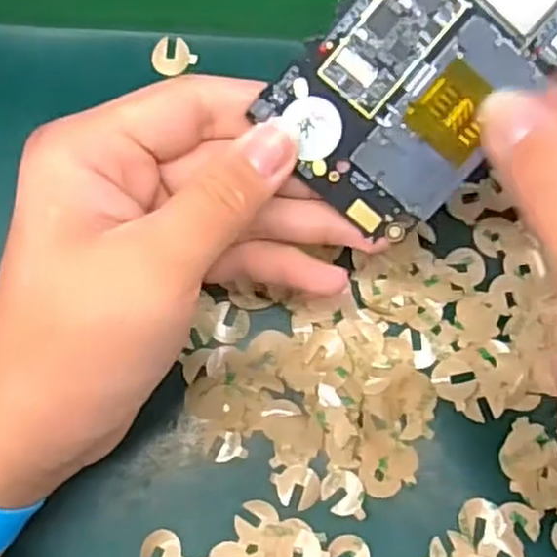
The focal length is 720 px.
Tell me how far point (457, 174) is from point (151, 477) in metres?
0.170

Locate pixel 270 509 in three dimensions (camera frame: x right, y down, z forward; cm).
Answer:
(-0.4, 9.4, 29.3)

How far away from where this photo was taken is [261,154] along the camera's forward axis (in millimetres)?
226

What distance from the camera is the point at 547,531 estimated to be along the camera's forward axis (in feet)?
0.974

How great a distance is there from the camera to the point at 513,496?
301 mm

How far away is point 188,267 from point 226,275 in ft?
0.183

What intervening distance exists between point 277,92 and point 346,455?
147 millimetres

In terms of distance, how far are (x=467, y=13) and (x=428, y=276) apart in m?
0.120

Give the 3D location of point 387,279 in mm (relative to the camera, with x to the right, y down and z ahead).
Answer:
(46, 1, 315)

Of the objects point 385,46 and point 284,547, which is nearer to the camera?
point 385,46

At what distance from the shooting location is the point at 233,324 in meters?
0.310

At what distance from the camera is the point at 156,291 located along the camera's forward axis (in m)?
0.208

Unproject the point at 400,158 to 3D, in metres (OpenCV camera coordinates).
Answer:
(0.038, -0.038, 0.234)

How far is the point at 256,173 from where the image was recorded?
22.5cm

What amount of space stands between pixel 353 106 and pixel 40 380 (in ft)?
0.422

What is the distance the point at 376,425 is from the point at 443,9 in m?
0.161

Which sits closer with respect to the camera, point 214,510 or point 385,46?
point 385,46

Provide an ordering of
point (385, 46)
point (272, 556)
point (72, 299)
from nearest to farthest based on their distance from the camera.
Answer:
point (72, 299) → point (385, 46) → point (272, 556)

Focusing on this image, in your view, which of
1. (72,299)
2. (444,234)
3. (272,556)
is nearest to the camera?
(72,299)

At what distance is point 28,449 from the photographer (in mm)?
204

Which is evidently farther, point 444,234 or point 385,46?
point 444,234

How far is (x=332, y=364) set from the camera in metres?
0.300

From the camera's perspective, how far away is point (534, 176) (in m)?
0.215
